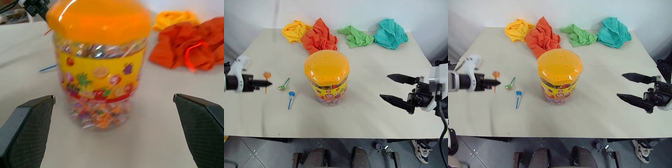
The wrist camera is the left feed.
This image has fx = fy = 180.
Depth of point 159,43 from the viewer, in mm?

538 millimeters

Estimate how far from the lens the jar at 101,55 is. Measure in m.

0.211 meters

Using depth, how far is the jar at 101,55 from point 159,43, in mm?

373 millimeters

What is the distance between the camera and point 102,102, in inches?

10.2 inches

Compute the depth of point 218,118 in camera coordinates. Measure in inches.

2.7 inches

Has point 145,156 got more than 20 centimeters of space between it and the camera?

Yes

